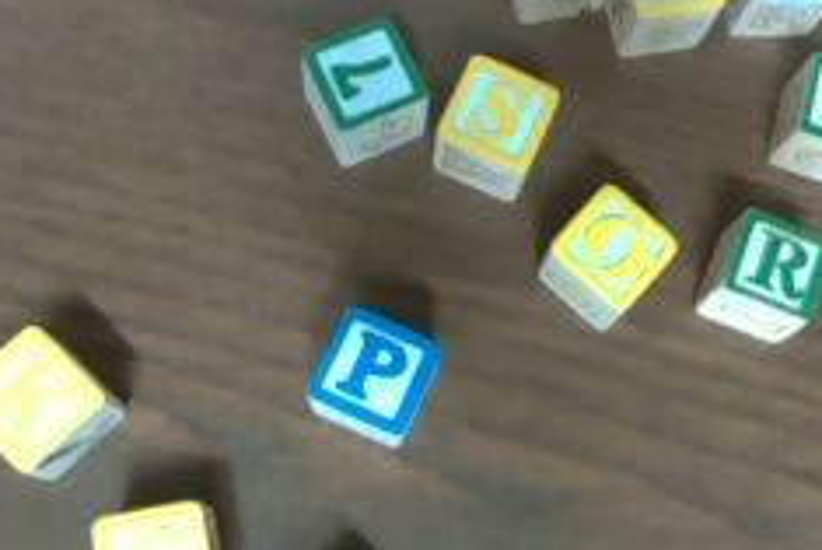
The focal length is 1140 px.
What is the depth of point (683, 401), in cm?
37.0
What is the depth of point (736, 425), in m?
0.370
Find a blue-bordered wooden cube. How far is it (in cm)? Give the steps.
Position in the image: (379, 362)
Opposite edges: (352, 427), (398, 325)
Size in the image = √((398 − 352)² + (427 − 325)²) = 112 px
True size ≈ 3.2 cm
Depth = focal length × true size / size in the image = 1140 × 3.2 / 112 = 32.6 cm
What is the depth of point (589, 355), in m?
0.368
